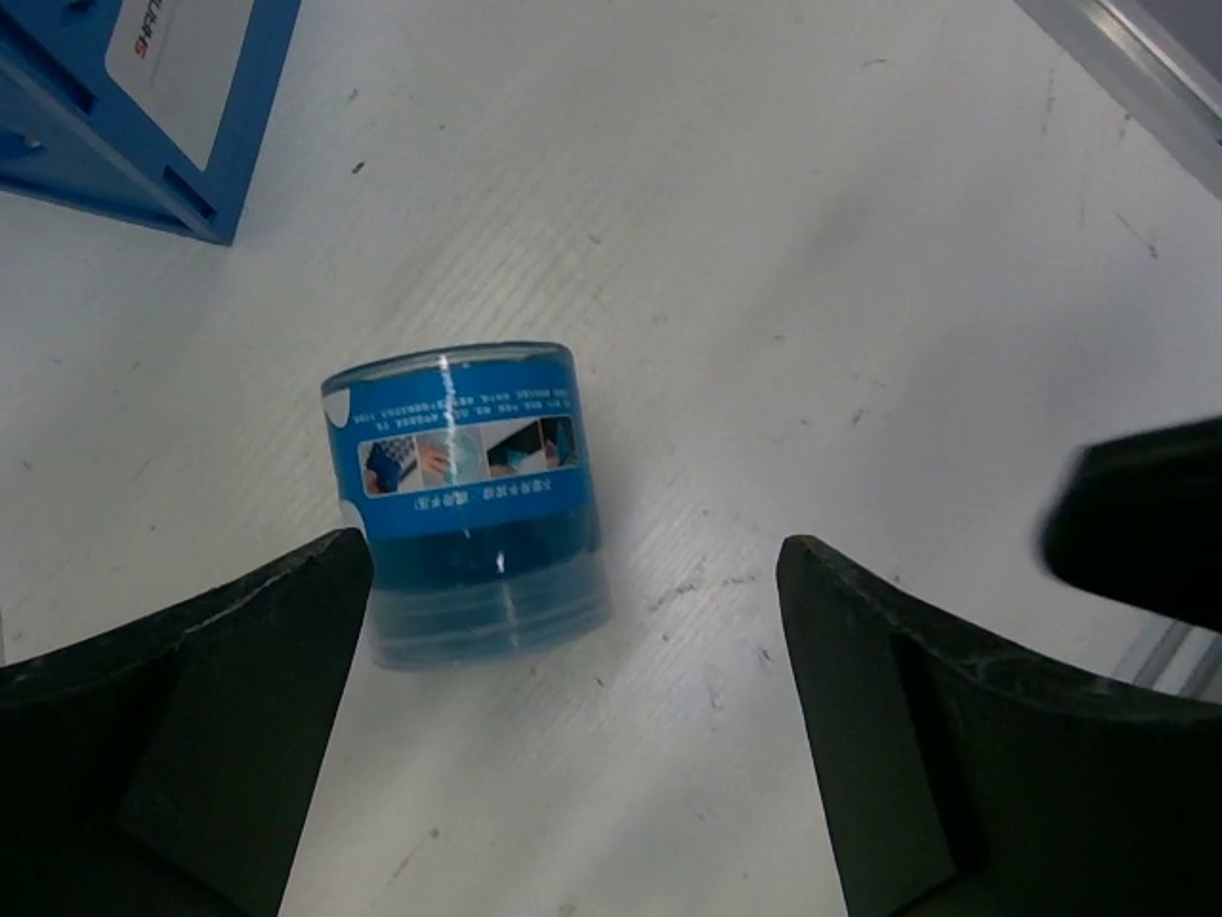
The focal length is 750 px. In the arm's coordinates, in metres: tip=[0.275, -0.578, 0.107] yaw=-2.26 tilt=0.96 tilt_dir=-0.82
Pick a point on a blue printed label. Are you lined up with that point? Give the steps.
Blue printed label: at (478, 444)
Going straight down, the gripper lands at: (556, 545)
Gap right in the picture ≈ -0.018 m
Gap up in the picture ≈ 0.022 m
Picture right, in the arm's axes = (cos(yaw), sin(yaw)) = (cos(-2.26), sin(-2.26)) = (-0.636, -0.772)
Picture up, in the arm's axes = (-sin(yaw), cos(yaw)) = (0.772, -0.636)
Move = gap right × picture right + gap up × picture up = -0.018 × (-0.636, -0.772) + 0.022 × (0.772, -0.636) = (0.028, 0.000) m
Target = tip + move = (0.275, -0.578) + (0.028, 0.000) = (0.303, -0.578) m
Length of the move = √(0.028² + 0.000²) = 0.028 m
Lined up (within 0.02 m)? 0.028 ≥ 0.02, so no
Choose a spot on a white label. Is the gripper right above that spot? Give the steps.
White label: at (176, 48)
Going straight down, the gripper lands at: (556, 545)
Gap right in the picture ≈ -0.083 m
Gap up in the picture ≈ 0.108 m
Picture right, in the arm's axes = (cos(yaw), sin(yaw)) = (cos(-2.26), sin(-2.26)) = (-0.636, -0.772)
Picture up, in the arm's axes = (-sin(yaw), cos(yaw)) = (0.772, -0.636)
Move = gap right × picture right + gap up × picture up = -0.083 × (-0.636, -0.772) + 0.108 × (0.772, -0.636) = (0.136, -0.005) m
Target = tip + move = (0.275, -0.578) + (0.136, -0.005) = (0.411, -0.583) m
Length of the move = √(0.136² + (-0.005)²) = 0.136 m
Lined up (within 0.02 m)? 0.136 ≥ 0.02, so no
